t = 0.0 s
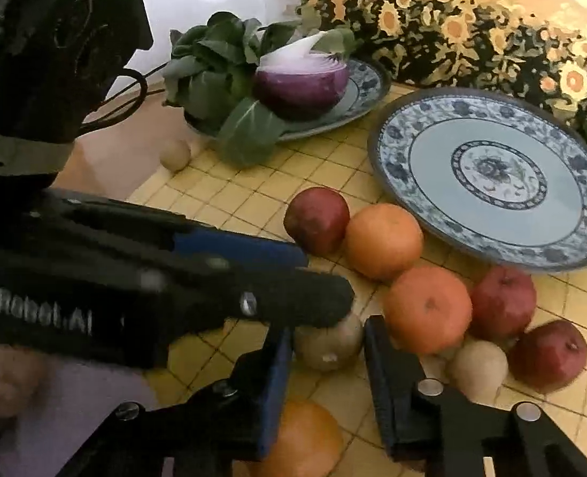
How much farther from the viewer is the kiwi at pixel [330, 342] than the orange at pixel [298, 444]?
0.02 m
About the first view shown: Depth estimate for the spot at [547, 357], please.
0.09 m
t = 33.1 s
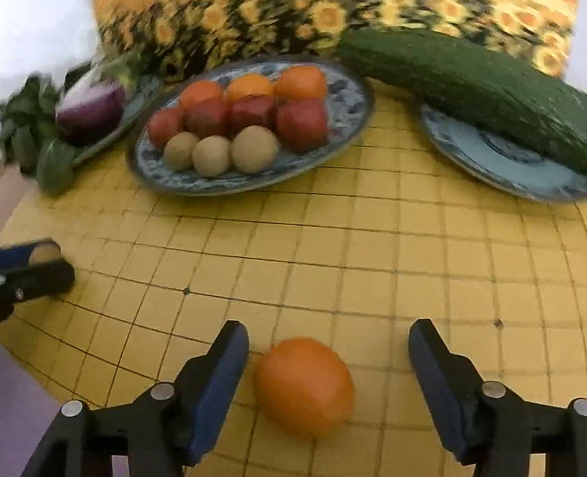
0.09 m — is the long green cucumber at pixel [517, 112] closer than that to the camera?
No
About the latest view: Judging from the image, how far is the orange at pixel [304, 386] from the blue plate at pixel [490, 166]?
0.16 m
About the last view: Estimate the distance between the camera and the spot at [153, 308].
0.15 m
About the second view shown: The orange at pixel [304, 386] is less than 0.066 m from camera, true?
No
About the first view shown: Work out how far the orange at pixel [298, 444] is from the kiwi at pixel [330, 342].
0.04 m
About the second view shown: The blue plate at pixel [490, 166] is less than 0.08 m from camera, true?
No
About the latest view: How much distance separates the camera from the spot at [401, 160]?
0.18 m
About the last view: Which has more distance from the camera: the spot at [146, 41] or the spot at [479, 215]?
The spot at [146, 41]
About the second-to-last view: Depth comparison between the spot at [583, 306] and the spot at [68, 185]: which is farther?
The spot at [68, 185]
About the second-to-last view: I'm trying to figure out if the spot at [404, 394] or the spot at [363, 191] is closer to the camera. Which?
The spot at [404, 394]
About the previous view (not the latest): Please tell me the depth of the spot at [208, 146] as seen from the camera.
0.25 m
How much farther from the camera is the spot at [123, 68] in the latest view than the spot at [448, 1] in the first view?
0.07 m
